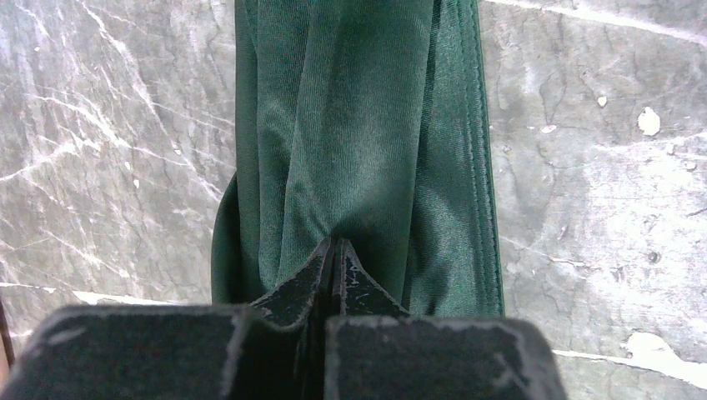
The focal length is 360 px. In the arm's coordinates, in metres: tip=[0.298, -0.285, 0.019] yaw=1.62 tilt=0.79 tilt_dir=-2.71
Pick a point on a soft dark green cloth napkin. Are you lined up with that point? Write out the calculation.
Soft dark green cloth napkin: pixel (364, 153)
Spot straight below the gripper: (345, 239)
Gap right in the picture ≈ 0.011 m
Gap up in the picture ≈ 0.038 m
Picture right, in the arm's axes = (cos(yaw), sin(yaw)) = (cos(1.62), sin(1.62)) = (-0.049, 0.999)
Picture up, in the arm's axes = (-sin(yaw), cos(yaw)) = (-0.999, -0.049)
Move = gap right * picture right + gap up * picture up = 0.011 * (-0.049, 0.999) + 0.038 * (-0.999, -0.049) = (-0.039, 0.009) m
Target = tip + move = (0.298, -0.285) + (-0.039, 0.009) = (0.259, -0.276) m
Distance to move = sqrt((-0.039)^2 + 0.009^2) = 0.040 m
Lined up (within 0.02 m)? 0.040 >= 0.02, so no
